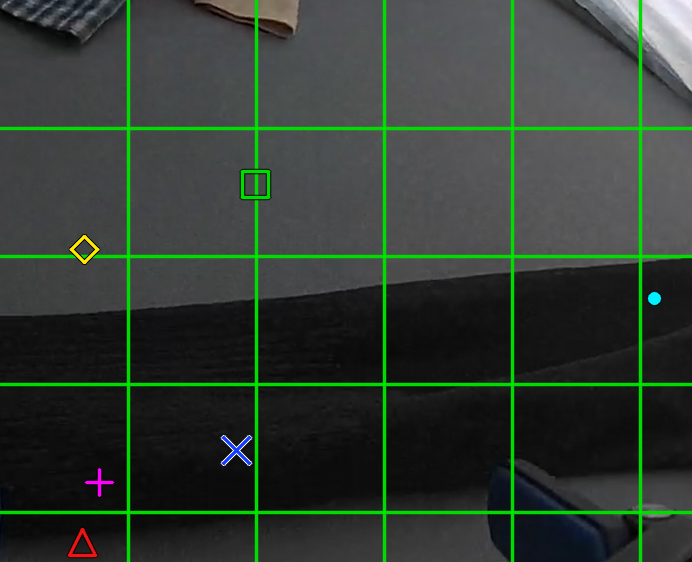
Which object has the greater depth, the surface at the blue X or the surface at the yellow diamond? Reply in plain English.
I'd go with the surface at the yellow diamond.
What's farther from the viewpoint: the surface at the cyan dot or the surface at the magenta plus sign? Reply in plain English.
The surface at the cyan dot, I'd say.
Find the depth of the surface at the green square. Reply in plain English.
Roughly 34.0 centimetres.
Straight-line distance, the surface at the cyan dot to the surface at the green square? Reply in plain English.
Roughly 21.9 centimetres in a straight line.
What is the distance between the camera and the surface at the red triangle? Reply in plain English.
It's 21.8 centimetres away.
